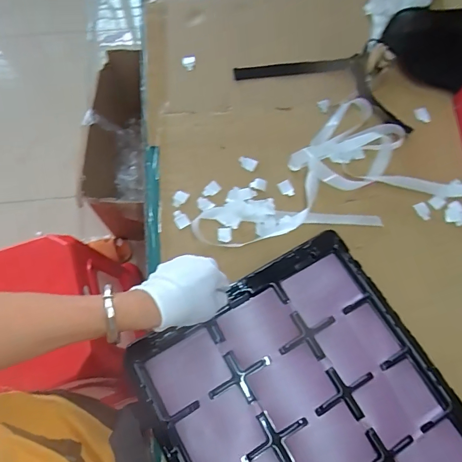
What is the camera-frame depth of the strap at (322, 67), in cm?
62.9
